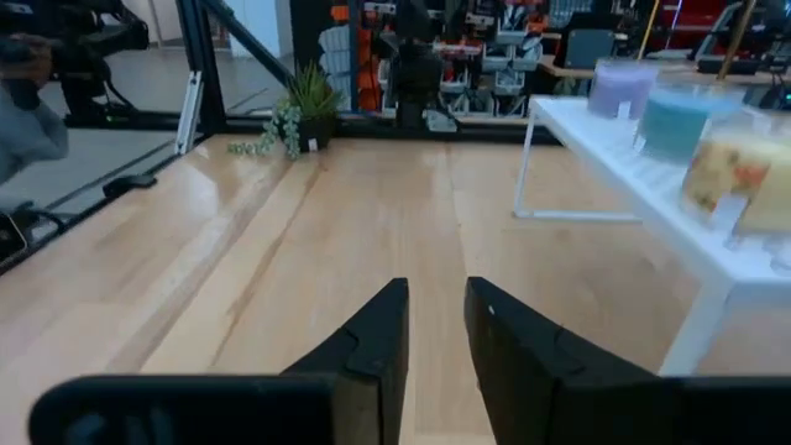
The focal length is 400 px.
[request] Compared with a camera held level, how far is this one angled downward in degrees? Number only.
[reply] 30
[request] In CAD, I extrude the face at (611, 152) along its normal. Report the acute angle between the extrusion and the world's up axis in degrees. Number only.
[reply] 1
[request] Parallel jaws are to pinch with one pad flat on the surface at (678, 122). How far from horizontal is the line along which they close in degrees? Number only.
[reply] 3
